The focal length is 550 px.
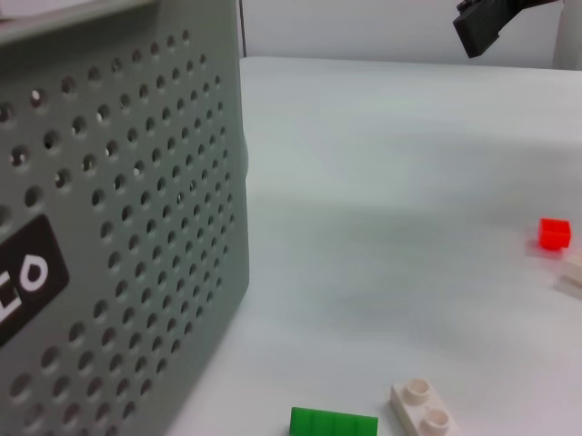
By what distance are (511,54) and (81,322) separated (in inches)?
25.59

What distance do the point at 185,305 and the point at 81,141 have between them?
86mm

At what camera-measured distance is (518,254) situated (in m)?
0.32

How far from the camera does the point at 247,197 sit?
0.39 m

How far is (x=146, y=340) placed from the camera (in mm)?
184

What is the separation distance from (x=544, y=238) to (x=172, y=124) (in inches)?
9.02

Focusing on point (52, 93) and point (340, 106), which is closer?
point (52, 93)

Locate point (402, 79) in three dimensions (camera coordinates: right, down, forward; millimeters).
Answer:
(131, -160, 623)

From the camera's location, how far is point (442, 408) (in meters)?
0.21

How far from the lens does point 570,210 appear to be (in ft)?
1.16

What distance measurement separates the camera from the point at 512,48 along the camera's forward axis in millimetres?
664

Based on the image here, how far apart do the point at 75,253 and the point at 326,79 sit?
532mm

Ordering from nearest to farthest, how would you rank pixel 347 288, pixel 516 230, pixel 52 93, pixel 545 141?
pixel 52 93 < pixel 347 288 < pixel 516 230 < pixel 545 141

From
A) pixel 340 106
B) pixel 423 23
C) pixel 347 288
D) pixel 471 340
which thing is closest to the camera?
pixel 471 340

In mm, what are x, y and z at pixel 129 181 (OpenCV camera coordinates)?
(-46, -12, 165)

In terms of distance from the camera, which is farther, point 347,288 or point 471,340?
point 347,288

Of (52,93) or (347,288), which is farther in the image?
(347,288)

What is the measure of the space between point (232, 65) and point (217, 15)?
0.074 ft

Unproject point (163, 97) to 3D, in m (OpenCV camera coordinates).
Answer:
(-0.039, -0.039, 0.177)

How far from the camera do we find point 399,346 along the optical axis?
0.836 ft

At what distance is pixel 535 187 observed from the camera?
38.4 cm

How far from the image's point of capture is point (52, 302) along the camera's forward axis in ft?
0.46

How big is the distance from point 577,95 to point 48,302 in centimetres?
55.1
